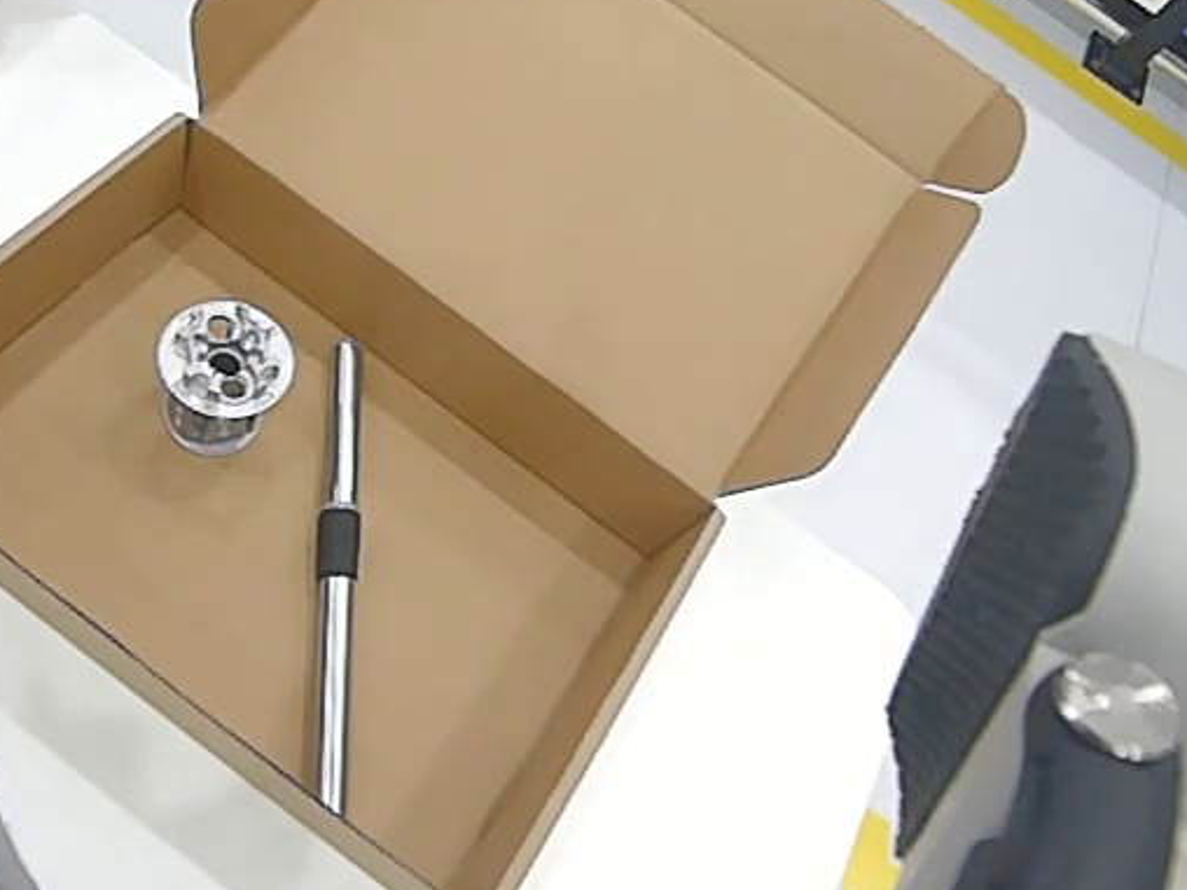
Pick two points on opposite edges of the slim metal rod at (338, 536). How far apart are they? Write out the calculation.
Real size: about 19.8 cm
Endpoints: (324, 803), (349, 339)
Size in pixels = sqrt((349 - 324)^2 + (803 - 339)^2) = 465 px
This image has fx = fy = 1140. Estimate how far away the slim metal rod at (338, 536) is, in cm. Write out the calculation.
Depth = focal length * real size / size in pixels = 1140 * 19.8 / 465 = 48.5 cm
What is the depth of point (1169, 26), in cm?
168.1
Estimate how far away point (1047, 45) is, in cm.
169.5
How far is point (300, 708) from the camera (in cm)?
47.1
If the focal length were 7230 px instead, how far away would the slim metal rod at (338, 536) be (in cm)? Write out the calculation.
Depth = focal length * real size / size in pixels = 7230 * 19.8 / 465 = 307.9 cm
